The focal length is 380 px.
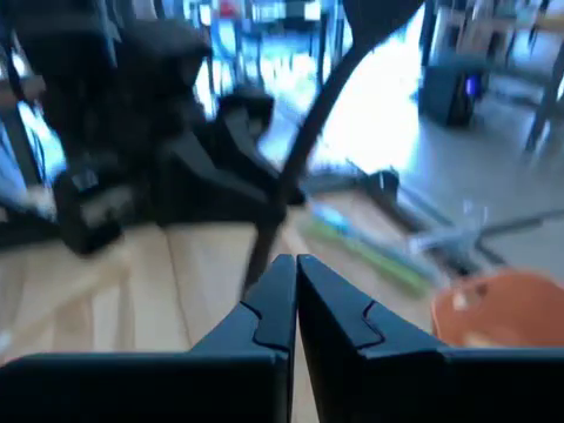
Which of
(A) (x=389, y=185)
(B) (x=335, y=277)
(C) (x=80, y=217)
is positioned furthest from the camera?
(A) (x=389, y=185)

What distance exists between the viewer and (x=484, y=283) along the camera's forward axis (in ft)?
1.293

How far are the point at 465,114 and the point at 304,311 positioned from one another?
386.4 cm

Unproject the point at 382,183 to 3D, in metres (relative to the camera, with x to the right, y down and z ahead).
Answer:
(0.179, -0.049, 0.692)

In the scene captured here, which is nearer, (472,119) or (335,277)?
(335,277)

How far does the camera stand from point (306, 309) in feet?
0.301

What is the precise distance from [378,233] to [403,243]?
4.1cm

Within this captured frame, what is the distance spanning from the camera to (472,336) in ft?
1.343

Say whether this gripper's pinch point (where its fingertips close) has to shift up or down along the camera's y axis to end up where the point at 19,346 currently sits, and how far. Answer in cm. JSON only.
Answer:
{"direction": "down", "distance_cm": 12.6}

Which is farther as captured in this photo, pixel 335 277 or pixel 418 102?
pixel 418 102

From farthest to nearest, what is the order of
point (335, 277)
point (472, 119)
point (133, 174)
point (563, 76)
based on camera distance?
1. point (472, 119)
2. point (563, 76)
3. point (133, 174)
4. point (335, 277)

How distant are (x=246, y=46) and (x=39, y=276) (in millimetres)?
3630

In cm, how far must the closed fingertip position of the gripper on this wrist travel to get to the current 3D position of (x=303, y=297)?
1.7

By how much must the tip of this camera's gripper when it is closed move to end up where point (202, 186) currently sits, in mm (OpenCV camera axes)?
(-52, -33, 110)

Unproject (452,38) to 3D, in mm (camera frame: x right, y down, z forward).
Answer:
(1600, -1624, 3621)

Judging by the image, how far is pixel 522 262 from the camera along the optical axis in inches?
74.12

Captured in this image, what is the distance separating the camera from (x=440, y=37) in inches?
147.15

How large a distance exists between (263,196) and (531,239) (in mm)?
2276

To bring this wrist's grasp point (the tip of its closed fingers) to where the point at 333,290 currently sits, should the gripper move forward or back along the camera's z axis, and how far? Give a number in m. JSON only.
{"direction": "back", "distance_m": 0.027}

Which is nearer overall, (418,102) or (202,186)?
(202,186)

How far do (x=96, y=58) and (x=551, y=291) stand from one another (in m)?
0.445

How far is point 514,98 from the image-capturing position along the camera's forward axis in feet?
11.550

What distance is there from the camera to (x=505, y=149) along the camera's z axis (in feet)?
10.154

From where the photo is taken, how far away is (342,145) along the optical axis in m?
3.155

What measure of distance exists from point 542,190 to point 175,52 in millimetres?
2879

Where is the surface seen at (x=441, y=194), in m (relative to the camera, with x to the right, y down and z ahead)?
(1.011, -0.109, 2.474)

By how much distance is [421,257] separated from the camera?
1.774 ft
